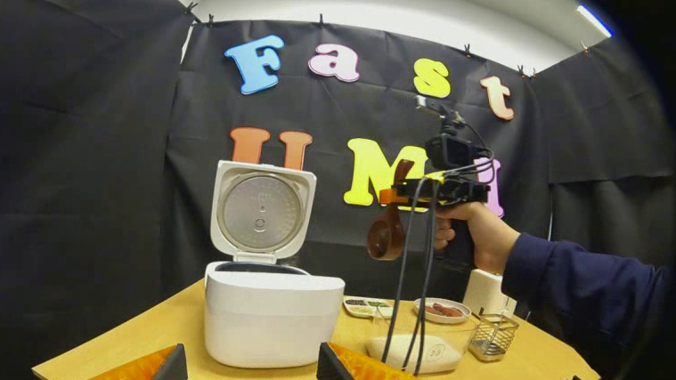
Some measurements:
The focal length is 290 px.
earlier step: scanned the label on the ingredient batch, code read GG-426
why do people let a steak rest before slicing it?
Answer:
resting helps the meat hold onto its juices instead of losing them when it's cut.
Quick one: depth of the white rice cooker at (273, 328)? Reply in plain English.
Answer:
35.1 centimetres, roughly.
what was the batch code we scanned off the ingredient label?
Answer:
GG-426
From the camera, how far is the small divided tray at (368, 308)? Reply in plain English.
Answer:
Close to 74.3 centimetres.
I'd like the distance from the camera to pixel (232, 68). Reply in plain English.
Answer:
Close to 105.9 centimetres.
Is pixel (108, 178) at a shallower depth than pixel (313, 264)? Yes or no?
Answer:
Yes
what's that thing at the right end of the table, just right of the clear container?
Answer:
it's a small metal wire basket.
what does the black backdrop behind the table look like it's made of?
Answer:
some kind of fabric
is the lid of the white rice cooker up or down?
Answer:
up, it's wide open
